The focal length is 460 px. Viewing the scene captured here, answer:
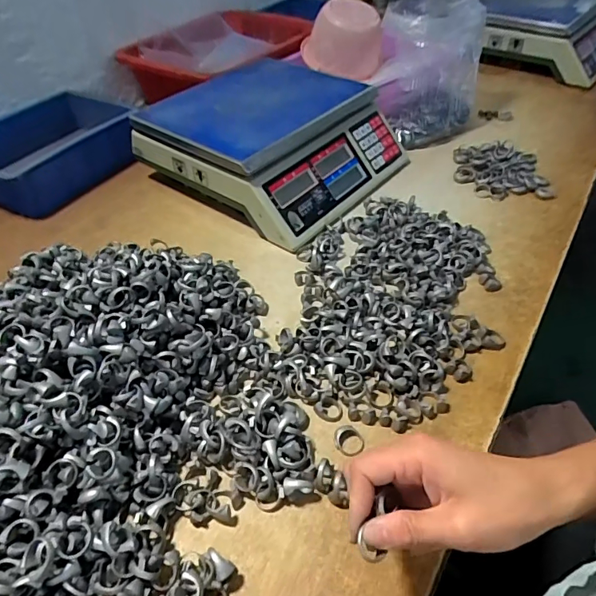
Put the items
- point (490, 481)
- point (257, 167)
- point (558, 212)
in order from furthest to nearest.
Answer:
point (558, 212), point (257, 167), point (490, 481)

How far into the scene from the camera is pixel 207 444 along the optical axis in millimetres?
377

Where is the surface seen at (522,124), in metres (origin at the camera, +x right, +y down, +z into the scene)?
(0.383, -0.296, 0.790)

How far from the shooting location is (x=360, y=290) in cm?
52.2

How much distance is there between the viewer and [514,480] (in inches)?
9.78

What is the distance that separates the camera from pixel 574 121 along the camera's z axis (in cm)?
78.5

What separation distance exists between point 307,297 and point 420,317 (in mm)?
120

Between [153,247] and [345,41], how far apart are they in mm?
536

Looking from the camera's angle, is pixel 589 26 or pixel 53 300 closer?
pixel 53 300

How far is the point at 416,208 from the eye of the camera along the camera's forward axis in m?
0.632

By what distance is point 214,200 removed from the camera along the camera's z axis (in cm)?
62.5

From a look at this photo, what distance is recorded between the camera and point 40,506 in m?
0.317

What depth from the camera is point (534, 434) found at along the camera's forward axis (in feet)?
3.469

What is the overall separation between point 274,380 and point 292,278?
0.157m

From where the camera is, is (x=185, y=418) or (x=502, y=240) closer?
(x=185, y=418)

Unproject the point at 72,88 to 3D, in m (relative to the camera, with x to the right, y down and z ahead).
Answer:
(-0.376, -0.349, 0.773)

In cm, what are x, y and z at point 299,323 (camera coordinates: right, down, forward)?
(0.2, 2.7, 48.2)

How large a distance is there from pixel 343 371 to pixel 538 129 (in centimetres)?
61.5

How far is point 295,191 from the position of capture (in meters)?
0.588

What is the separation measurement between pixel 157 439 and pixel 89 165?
1.496 ft

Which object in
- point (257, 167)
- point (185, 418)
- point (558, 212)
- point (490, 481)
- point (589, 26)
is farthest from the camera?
point (589, 26)

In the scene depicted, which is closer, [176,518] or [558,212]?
[176,518]

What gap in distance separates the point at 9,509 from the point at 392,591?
266mm
